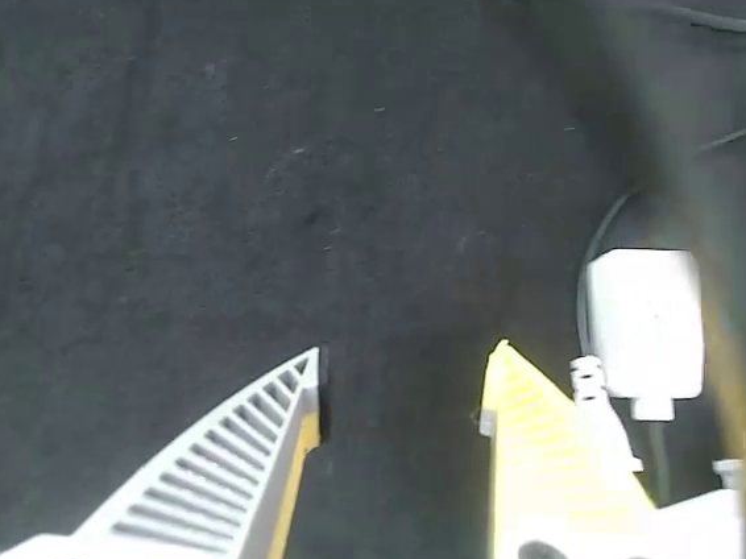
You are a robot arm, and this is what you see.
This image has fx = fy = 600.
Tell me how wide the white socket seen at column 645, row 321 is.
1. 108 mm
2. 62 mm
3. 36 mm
3
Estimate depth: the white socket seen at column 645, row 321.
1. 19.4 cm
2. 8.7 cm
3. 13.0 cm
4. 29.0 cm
1
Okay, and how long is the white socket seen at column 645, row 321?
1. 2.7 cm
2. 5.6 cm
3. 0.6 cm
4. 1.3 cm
2
